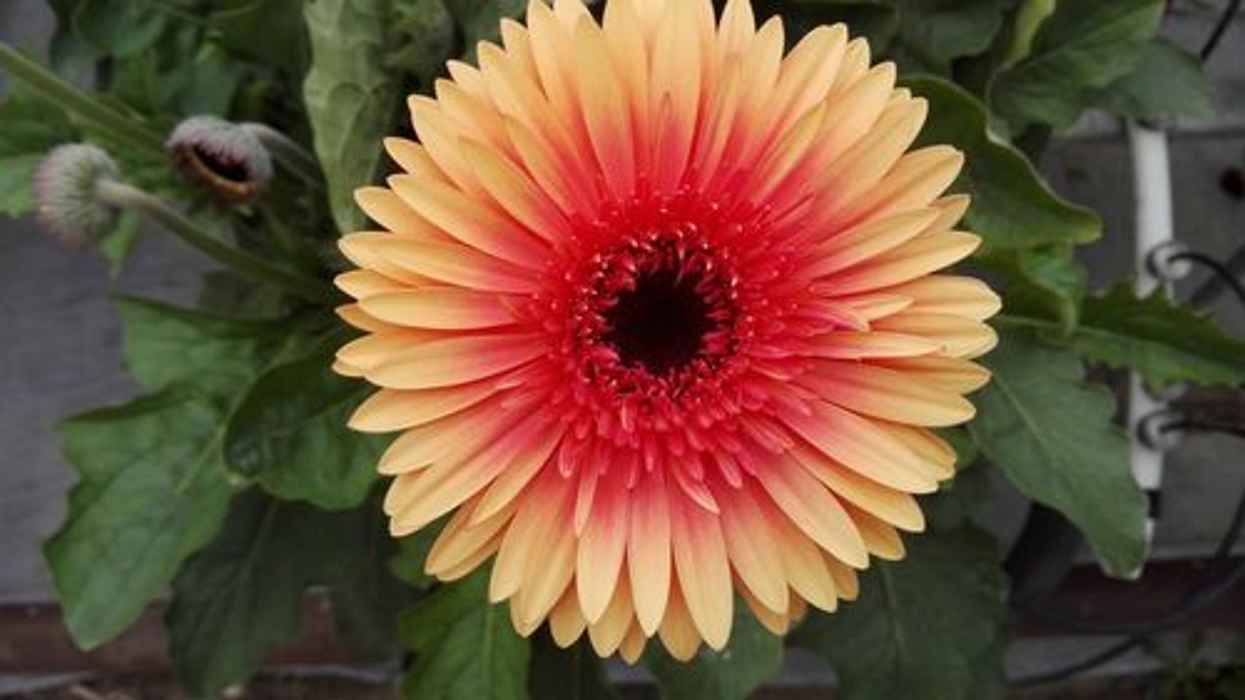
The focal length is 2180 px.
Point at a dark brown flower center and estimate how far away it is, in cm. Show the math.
Pixel: (661, 320)
Edge pixels: (623, 362), (700, 275)
Size in the image = sqrt((700 - 623)^2 + (362 - 275)^2) = 116 px
True size ≈ 1.9 cm
Distance = focal length * true size / size in the image = 2180 * 1.9 / 116 = 35.7 cm
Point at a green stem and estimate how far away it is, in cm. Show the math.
Pixel: (210, 242)
Edge pixels: (100, 185), (332, 300)
Size in the image = sqrt((332 - 100)^2 + (300 - 185)^2) = 259 px
True size ≈ 4.6 cm
Distance = focal length * true size / size in the image = 2180 * 4.6 / 259 = 38.7 cm
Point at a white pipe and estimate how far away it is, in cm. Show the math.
Pixel: (1149, 242)
Edge pixels: (1139, 571), (1149, 128)
Size in the image = sqrt((1149 - 1139)^2 + (571 - 128)^2) = 443 px
True size ≈ 9.2 cm
Distance = focal length * true size / size in the image = 2180 * 9.2 / 443 = 45.3 cm
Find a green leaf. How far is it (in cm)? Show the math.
Pixel: (135, 506)
Edge pixels: (78, 643), (183, 392)
Size in the image = sqrt((183 - 78)^2 + (643 - 392)^2) = 272 px
True size ≈ 5.1 cm
Distance = focal length * true size / size in the image = 2180 * 5.1 / 272 = 40.9 cm
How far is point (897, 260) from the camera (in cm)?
32.4
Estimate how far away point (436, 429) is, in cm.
32.3
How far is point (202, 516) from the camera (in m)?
0.410
